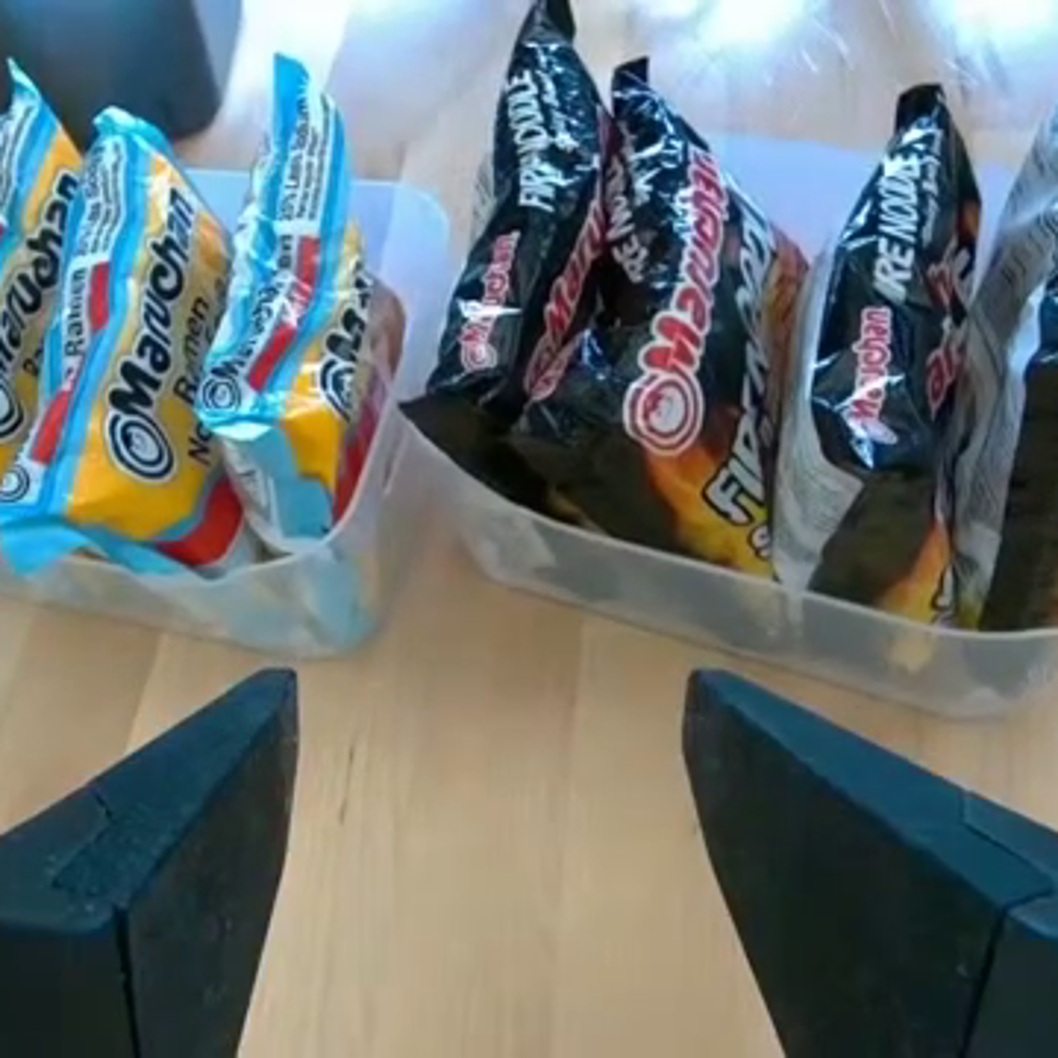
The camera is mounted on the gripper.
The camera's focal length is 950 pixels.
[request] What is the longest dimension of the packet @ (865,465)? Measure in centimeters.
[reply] approximately 12 cm
